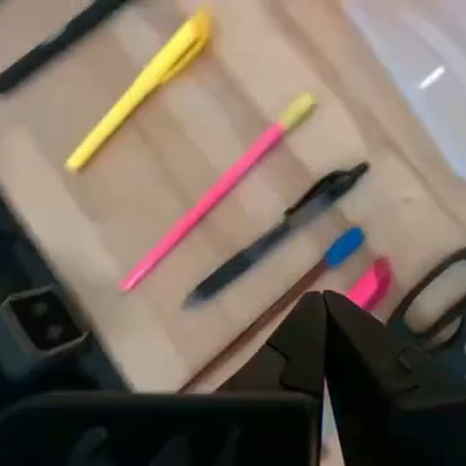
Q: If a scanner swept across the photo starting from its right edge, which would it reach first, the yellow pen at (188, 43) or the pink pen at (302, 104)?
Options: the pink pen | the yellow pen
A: the pink pen
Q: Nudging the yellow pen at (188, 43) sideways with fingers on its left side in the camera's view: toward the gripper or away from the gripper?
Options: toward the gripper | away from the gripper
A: toward the gripper
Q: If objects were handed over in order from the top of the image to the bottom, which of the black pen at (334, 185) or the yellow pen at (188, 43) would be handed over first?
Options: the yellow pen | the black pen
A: the yellow pen
